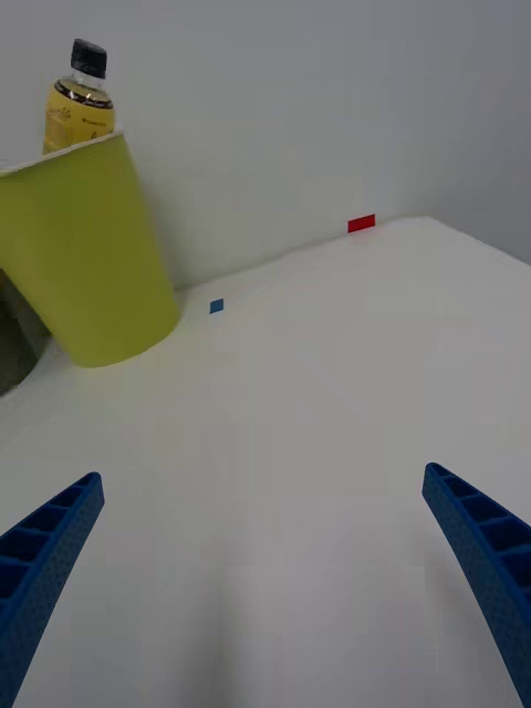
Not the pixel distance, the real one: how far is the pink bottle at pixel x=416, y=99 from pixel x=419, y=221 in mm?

I don't see the pink bottle anywhere in the frame.

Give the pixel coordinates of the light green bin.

x=93, y=271

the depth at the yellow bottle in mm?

Approx. 413 millimetres

